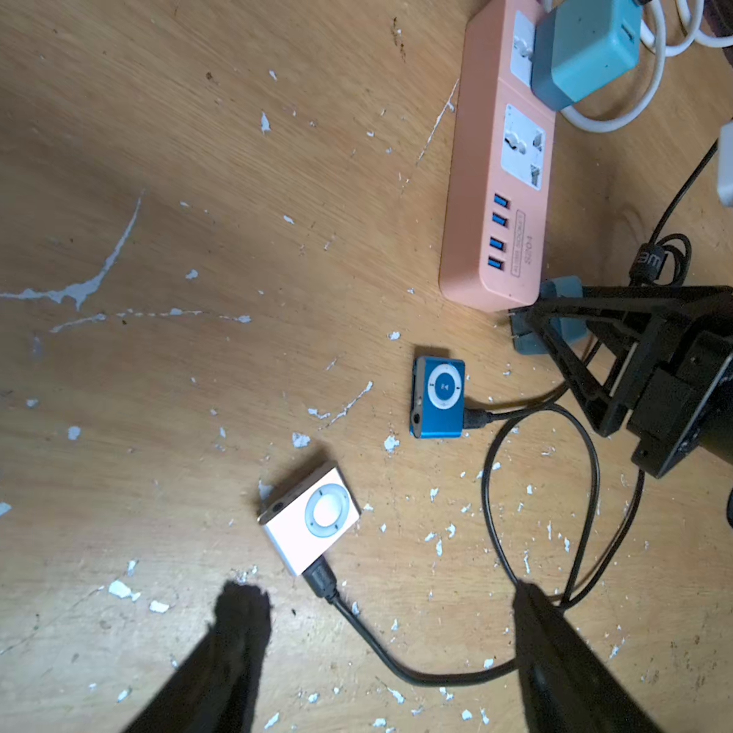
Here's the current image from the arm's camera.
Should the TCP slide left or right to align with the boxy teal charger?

Right.

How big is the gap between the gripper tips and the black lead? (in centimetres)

17.0cm.

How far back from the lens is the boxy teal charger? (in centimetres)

20.4cm.

